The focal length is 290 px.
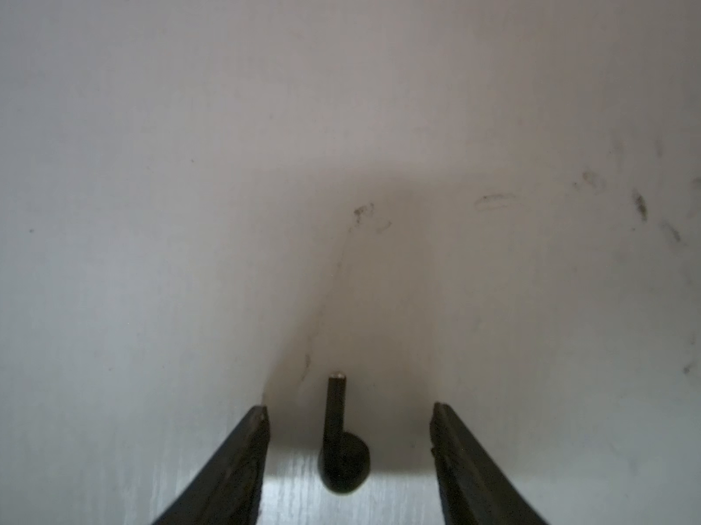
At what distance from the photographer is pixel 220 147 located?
3.76 inches

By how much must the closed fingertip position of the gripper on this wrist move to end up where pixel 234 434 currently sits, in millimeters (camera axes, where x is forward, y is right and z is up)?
(-13, -31, 3)

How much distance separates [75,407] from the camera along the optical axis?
0.096m

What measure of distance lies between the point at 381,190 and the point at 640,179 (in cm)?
8.9

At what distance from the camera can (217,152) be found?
0.313ft

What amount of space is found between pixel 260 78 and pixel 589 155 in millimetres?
114

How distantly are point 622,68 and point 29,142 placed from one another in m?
0.199

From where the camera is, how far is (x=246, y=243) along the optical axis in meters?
0.097

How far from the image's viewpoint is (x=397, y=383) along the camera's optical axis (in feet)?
0.332

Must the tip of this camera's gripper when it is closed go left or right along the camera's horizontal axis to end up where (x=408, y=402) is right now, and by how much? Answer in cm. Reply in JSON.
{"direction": "right", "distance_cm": 2.1}

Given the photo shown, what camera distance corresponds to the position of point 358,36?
0.317 ft

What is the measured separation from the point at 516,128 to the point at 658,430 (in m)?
0.108

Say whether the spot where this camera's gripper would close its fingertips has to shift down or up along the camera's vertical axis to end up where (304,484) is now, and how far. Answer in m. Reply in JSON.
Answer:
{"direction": "down", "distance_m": 0.022}

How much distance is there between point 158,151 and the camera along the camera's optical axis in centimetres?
9.5

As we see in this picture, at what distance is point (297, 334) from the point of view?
99 mm

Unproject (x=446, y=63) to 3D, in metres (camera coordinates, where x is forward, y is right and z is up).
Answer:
(0.098, 0.032, 0.063)

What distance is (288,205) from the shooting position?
0.097 meters

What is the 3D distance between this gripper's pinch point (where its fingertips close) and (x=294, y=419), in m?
0.018

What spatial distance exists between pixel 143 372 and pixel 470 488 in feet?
0.331

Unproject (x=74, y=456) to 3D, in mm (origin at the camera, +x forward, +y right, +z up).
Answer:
(96, -89, -58)

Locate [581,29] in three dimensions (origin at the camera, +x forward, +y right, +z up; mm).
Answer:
(99, 79, 75)

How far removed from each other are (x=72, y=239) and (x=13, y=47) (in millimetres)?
61
